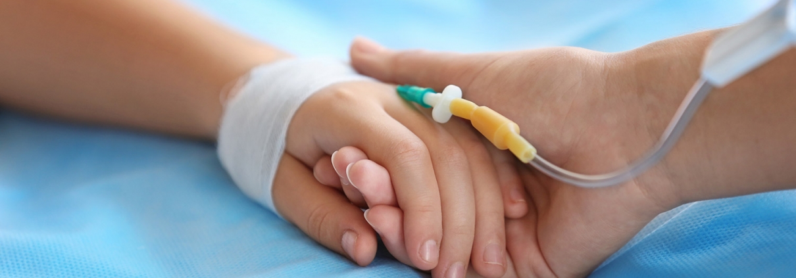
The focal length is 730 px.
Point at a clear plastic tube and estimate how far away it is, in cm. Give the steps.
Pixel: (643, 160)
Opposite edges: (567, 183), (712, 89)
Apparent size = √((712 − 567)² + (183 − 89)²) = 173 px
Physical size ≈ 5.4 cm
Depth = focal length × physical size / apparent size = 730 × 5.4 / 173 = 22.8 cm
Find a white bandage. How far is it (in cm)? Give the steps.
Pixel: (271, 117)
Opposite edges: (232, 179), (310, 59)
Apparent size = √((310 − 232)² + (179 − 59)²) = 143 px
Physical size ≈ 6.2 cm
Depth = focal length × physical size / apparent size = 730 × 6.2 / 143 = 31.7 cm
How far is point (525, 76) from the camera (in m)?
0.27
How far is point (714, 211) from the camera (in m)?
0.25
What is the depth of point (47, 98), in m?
0.37
